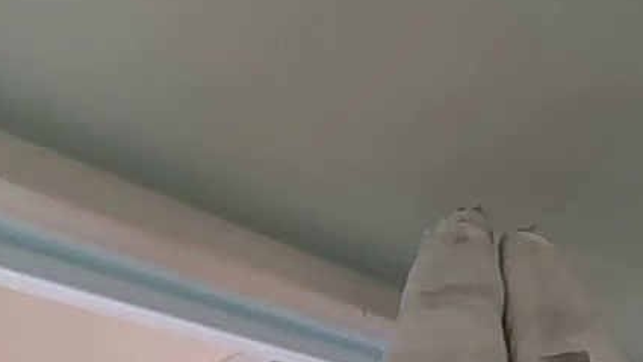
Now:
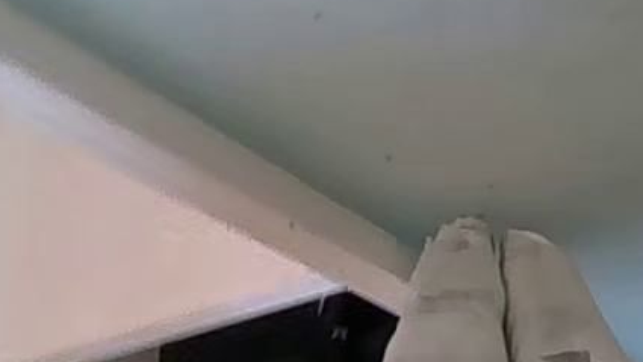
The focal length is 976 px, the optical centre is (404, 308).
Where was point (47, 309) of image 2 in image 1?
out of view
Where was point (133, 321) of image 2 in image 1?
out of view
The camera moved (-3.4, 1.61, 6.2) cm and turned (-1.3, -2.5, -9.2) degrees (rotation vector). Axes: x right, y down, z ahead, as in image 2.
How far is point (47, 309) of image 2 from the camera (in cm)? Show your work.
In image 1: out of view, so can't triangulate
Depth ≈ 48.5 cm
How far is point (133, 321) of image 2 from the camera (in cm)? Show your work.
In image 1: out of view, so can't triangulate
Depth ≈ 43.9 cm
